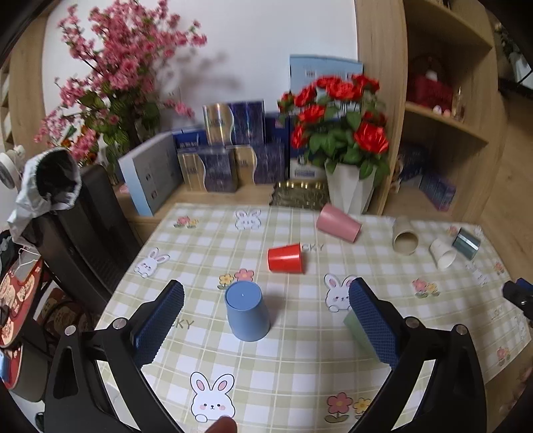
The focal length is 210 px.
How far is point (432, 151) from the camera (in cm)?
69.4
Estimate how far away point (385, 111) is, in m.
0.444
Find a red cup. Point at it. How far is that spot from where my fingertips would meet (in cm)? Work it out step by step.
Where the fingertips would meet: at (265, 274), depth ~ 13.1 cm
Red cup: at (285, 258), depth ~ 39.7 cm
Forward = object depth - fingertip depth = 39.7 - 13.1 = 26.6 cm
Right of the fingertips ~ 3.9 cm
Down from the fingertips ~ 3.8 cm
Straight-line distance = sqrt(forward**2 + right**2 + down**2) = sqrt(26.6**2 + 3.9**2 + 3.8**2) = 27.2 cm
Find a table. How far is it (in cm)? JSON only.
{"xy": [300, 360], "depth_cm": 27.8}
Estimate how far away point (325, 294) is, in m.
0.379
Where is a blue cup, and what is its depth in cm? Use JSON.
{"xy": [247, 310], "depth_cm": 25.7}
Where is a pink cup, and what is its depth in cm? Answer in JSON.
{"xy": [338, 222], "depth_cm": 47.7}
